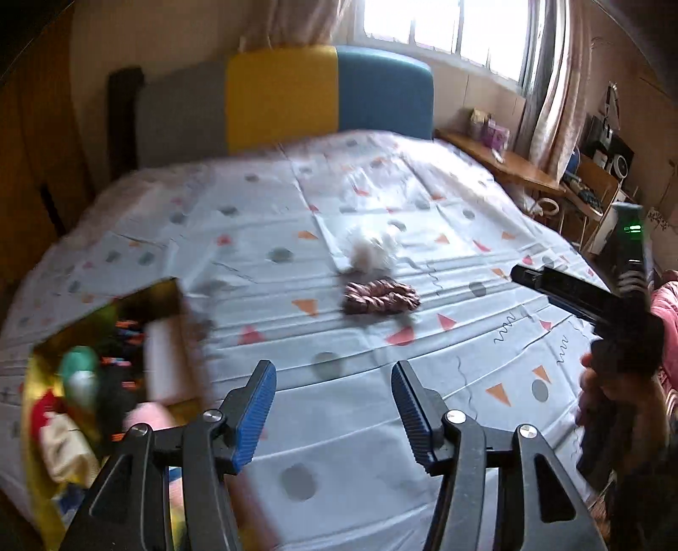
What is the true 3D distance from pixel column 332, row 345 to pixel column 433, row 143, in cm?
76.1 cm.
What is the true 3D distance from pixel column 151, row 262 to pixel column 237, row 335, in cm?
21.1 cm.
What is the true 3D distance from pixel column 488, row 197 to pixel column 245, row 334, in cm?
55.5 cm.
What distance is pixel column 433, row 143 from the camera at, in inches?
27.1 in.
